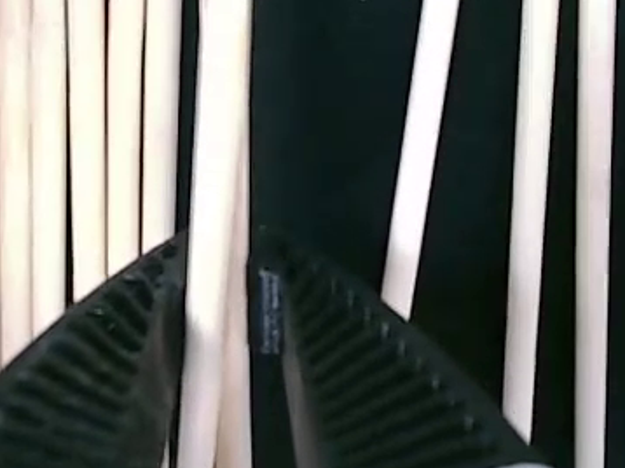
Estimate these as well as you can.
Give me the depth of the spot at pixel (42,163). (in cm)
13.3 cm.

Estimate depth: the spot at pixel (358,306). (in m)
0.112 m.

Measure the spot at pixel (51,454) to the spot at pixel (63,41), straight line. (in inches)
2.7 in.

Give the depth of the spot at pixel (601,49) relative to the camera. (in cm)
13.3 cm.

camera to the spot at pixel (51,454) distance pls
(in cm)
8.7 cm.

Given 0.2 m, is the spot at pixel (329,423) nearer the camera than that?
Yep.

